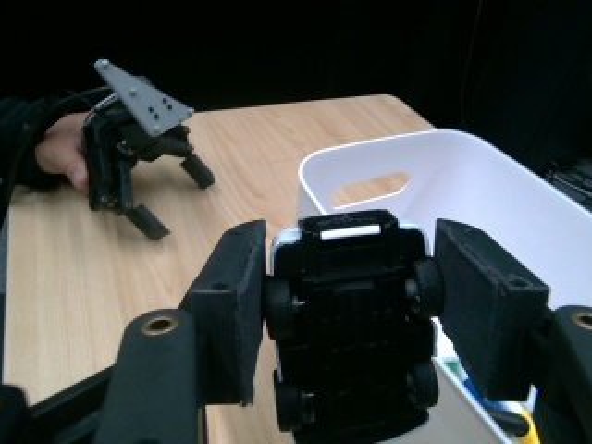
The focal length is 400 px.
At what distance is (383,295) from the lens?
93 millimetres

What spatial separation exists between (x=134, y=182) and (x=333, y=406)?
43.7cm

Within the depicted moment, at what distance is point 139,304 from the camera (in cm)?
35.4

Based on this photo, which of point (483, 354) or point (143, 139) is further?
point (143, 139)

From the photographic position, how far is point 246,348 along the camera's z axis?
3.02 inches

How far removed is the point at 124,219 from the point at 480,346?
16.27 inches

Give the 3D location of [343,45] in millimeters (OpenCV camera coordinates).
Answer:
(162, -602, 1359)

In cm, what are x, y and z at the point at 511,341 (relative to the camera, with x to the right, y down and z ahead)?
(3.9, 2.1, 7.0)

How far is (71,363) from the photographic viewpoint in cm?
30.9

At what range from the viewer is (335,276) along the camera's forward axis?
0.094 m

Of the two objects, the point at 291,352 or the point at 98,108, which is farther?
the point at 98,108

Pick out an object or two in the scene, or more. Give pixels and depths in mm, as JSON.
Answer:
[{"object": "car", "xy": [352, 313], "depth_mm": 93}]

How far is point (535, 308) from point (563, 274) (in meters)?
0.281

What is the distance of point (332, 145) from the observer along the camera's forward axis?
0.585 metres

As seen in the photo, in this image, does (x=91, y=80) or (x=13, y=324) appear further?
(x=91, y=80)

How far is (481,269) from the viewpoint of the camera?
0.248 feet

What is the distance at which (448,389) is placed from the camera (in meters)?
0.171

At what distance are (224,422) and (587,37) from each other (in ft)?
5.135
